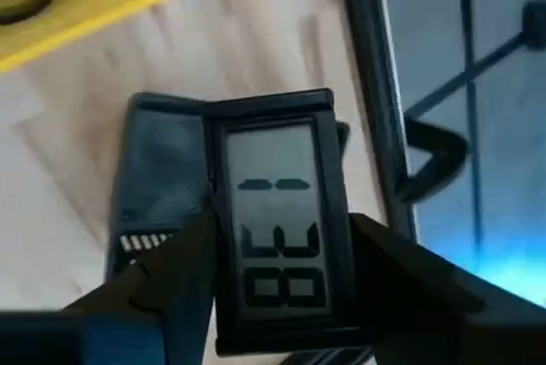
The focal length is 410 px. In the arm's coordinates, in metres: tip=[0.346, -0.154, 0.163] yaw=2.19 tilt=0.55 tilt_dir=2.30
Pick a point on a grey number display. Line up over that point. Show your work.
Grey number display: pixel (274, 203)
Spot straight below the gripper: (283, 229)
Gap right in the picture ≈ -0.007 m
Gap up in the picture ≈ 0.011 m
Picture right, in the arm's axes = (cos(yaw), sin(yaw)) = (cos(2.19), sin(2.19)) = (-0.580, 0.814)
Picture up, in the arm's axes = (-sin(yaw), cos(yaw)) = (-0.814, -0.580)
Move = gap right × picture right + gap up × picture up = -0.007 × (-0.580, 0.814) + 0.011 × (-0.814, -0.580) = (-0.005, -0.012) m
Target = tip + move = (0.346, -0.154) + (-0.005, -0.012) = (0.341, -0.166) m
Distance to move = √((-0.005)² + (-0.012)²) = 0.013 m
Lined up before the move (within 0.02 m)? 0.013 < 0.02, so yes
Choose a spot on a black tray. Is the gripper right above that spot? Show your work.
Black tray: pixel (155, 171)
Spot straight below the gripper: (283, 229)
Gap right in the picture ≈ 0.011 m (measured parallel to the ground, though from here the point appears left of the landing spot)
Gap up in the picture ≈ -0.025 m (measured parallel to the ground, though from here the point appears above the landing spot)
Picture right, in the arm's axes = (cos(yaw), sin(yaw)) = (cos(2.19), sin(2.19)) = (-0.580, 0.814)
Picture up, in the arm's axes = (-sin(yaw), cos(yaw)) = (-0.814, -0.580)
Move = gap right × picture right + gap up × picture up = 0.011 × (-0.580, 0.814) + (-0.025) × (-0.814, -0.580) = (0.014, 0.023) m
Target = tip + move = (0.346, -0.154) + (0.014, 0.023) = (0.360, -0.131) m
Distance to move = √(0.014² + 0.023²) = 0.027 m
Lined up (within 0.02 m)? 0.027 ≥ 0.02, so no
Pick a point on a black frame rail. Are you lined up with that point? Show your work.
Black frame rail: pixel (376, 70)
Spot straight below the gripper: (283, 229)
Gap right in the picture ≈ 0.219 m
Gap up in the picture ≈ 0.020 m
Picture right, in the arm's axes = (cos(yaw), sin(yaw)) = (cos(2.19), sin(2.19)) = (-0.580, 0.814)
Picture up, in the arm's axes = (-sin(yaw), cos(yaw)) = (-0.814, -0.580)
Move = gap right × picture right + gap up × picture up = 0.219 × (-0.580, 0.814) + 0.020 × (-0.814, -0.580) = (-0.143, 0.167) m
Target = tip + move = (0.346, -0.154) + (-0.143, 0.167) = (0.203, 0.013) m
Distance to move = √((-0.143)² + 0.167²) = 0.220 m
Lined up (within 0.02 m)? 0.220 ≥ 0.02, so no
